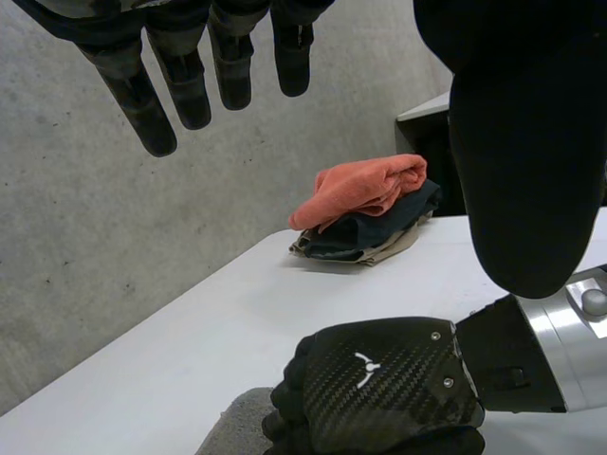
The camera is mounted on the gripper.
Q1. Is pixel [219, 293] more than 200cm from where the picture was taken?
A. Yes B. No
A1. B.

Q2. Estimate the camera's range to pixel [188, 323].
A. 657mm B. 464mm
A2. A.

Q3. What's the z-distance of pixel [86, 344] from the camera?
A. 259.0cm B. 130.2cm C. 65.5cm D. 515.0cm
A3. C.

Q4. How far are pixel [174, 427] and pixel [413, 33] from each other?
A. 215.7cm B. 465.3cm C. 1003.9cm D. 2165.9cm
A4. A.

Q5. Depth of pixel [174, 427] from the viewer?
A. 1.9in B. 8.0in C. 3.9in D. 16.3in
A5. D.

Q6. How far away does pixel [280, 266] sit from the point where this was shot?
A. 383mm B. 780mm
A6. B.

